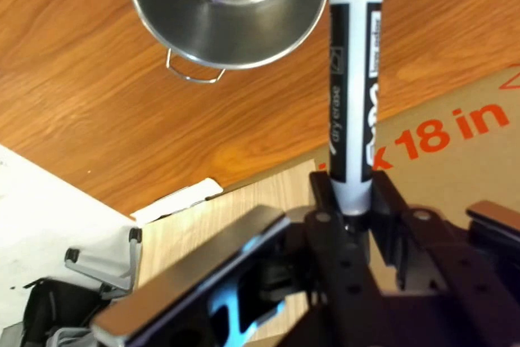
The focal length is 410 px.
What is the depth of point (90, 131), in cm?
36.5
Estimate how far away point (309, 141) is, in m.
0.380
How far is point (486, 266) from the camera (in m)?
0.095
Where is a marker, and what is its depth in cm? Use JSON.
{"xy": [353, 85], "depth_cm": 13.9}
